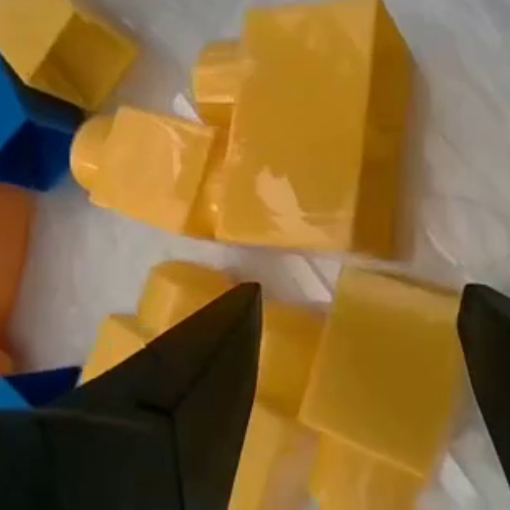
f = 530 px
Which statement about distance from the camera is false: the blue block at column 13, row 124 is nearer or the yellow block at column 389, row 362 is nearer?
the blue block is nearer
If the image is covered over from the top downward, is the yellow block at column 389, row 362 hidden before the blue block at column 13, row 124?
no
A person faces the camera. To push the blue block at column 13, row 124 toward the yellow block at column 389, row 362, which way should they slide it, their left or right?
left
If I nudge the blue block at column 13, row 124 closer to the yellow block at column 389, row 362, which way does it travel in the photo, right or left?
right
